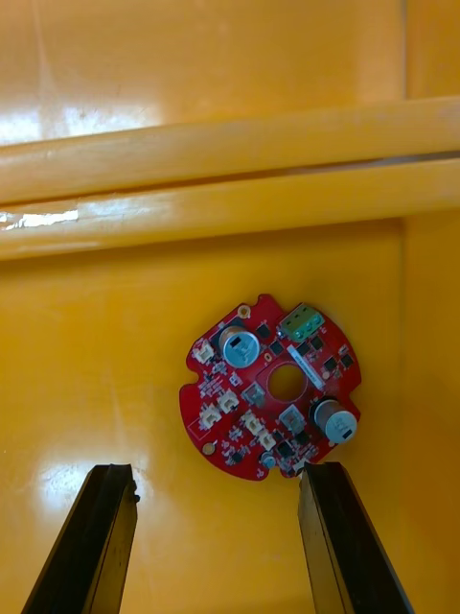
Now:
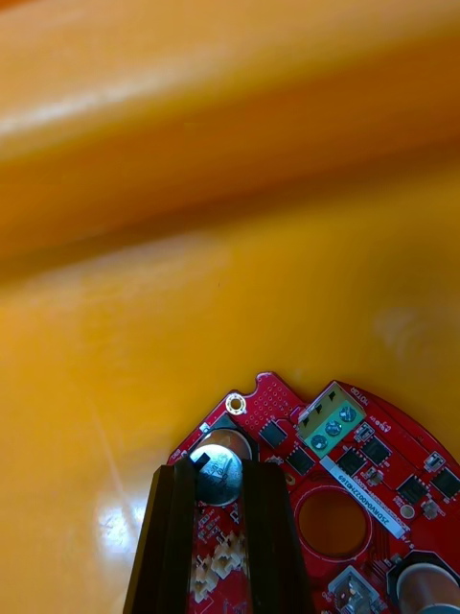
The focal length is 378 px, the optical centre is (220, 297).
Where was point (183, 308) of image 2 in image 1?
[172, 299]
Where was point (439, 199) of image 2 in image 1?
[325, 256]
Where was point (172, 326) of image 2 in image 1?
[164, 309]
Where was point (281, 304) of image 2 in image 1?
[230, 304]
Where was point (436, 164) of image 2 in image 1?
[326, 237]
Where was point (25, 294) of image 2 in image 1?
[73, 278]
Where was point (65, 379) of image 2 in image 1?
[91, 334]
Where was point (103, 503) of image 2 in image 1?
[104, 415]
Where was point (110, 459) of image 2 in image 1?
[113, 387]
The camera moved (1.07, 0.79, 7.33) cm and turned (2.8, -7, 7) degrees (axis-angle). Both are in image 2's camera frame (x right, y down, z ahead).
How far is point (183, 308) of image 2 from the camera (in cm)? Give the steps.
Match in image 1: (172, 299)
Lens distortion: small
Without the rotation = (172, 299) rotated by (-2.8, 7, -7) degrees = (220, 320)
Parallax in x = 220 − 183 = 37 px
Pixels from centre = 220 − 220 = 0 px
Depth = (focal length × move right − pixels from centre × move ahead) ÷ parallax = (378 × 1.07 − 0 × 7.33) ÷ 37 = (404.46 − 0) ÷ 37 = 404.46 ÷ 37 = 10.9 cm
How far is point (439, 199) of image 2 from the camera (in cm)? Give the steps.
Match in image 1: (325, 256)
Lens distortion: small
Without the rotation = (325, 256) rotated by (-2.8, 7, -7) degrees = (371, 257)
Parallax in x = 371 − 439 = -68 px
Pixels from centre = 371 − 220 = 151 px
Depth = (focal length × move right − pixels from centre × move ahead) ÷ parallax = (378 × 1.07 − 151 × 7.33) ÷ (-68) = (404.46 − 1106.83) ÷ (-68) = -702.37 ÷ (-68) = 10.3 cm
